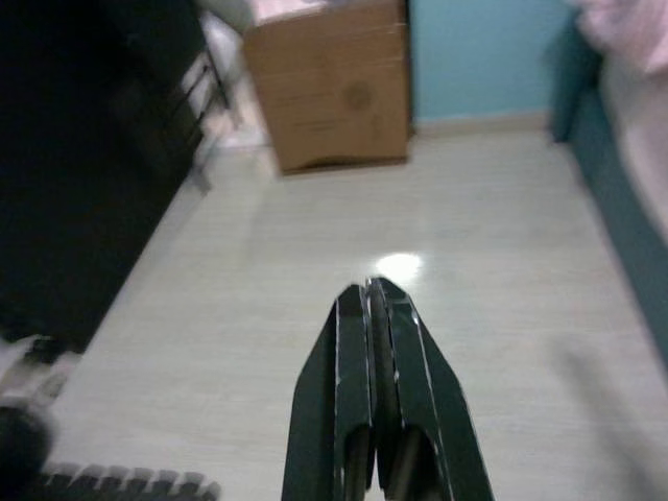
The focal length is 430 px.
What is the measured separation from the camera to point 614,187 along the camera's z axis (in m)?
0.95

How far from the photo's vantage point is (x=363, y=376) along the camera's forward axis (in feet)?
0.24

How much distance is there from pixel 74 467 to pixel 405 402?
1.07 meters

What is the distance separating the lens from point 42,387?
1.00 metres

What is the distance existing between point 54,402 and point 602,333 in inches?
47.55

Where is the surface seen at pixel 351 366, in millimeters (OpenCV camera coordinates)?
(2, 21, 75)

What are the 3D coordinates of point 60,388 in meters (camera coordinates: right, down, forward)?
(-0.646, 0.328, 0.998)

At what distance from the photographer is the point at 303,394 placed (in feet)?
0.24

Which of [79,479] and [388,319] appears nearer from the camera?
[388,319]

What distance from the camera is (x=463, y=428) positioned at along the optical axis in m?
0.07

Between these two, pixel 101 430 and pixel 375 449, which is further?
pixel 101 430

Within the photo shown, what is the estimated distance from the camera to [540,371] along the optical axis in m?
0.85

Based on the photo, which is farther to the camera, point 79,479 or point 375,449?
point 79,479

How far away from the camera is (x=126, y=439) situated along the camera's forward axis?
899mm

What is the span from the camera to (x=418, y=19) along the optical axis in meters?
1.13

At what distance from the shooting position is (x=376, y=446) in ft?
0.23

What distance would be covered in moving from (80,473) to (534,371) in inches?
37.09

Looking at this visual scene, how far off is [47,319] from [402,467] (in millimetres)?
1099

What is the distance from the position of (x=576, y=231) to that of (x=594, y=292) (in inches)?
6.93

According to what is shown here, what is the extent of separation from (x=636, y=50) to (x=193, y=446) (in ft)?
3.72

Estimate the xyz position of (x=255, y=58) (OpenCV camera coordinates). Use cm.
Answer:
(-20.5, -47.5, 107.5)
